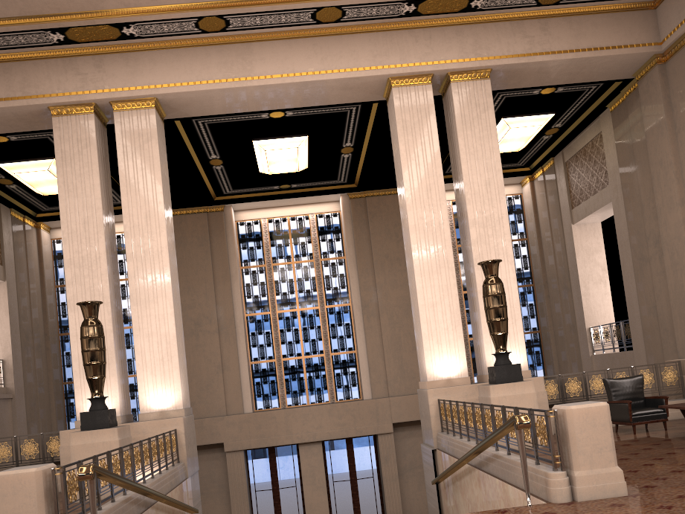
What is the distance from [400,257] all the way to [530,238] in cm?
388

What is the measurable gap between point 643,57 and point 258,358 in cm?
1150

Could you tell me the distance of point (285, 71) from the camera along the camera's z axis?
11524 mm

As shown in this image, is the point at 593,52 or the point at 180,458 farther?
the point at 593,52

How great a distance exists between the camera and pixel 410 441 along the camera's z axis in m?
17.4

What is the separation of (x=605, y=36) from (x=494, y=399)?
22.5ft

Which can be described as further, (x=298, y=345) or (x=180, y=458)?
(x=298, y=345)

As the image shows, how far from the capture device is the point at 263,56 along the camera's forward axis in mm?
11552

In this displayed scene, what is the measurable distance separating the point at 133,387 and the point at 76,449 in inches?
360

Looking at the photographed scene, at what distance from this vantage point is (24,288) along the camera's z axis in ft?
53.9

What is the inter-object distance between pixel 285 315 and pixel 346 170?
4343 mm

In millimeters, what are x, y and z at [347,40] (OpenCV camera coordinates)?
(87, -3657, 11691)

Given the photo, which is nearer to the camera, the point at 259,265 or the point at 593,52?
the point at 593,52

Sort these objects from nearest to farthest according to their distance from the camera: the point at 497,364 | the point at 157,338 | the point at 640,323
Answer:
the point at 497,364, the point at 157,338, the point at 640,323

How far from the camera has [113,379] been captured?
10.5m

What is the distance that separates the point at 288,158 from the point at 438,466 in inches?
306

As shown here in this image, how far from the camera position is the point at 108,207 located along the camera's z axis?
1144 cm

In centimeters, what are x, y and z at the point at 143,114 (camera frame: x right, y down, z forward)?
(-337, -238, 1142)

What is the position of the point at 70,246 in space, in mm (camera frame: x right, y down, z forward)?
(-4507, -165, 10917)

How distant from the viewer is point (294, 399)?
17787 millimetres

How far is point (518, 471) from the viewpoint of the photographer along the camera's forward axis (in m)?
6.33

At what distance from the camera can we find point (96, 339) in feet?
30.5

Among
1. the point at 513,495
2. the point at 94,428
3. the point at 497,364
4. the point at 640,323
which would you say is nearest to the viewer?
the point at 513,495
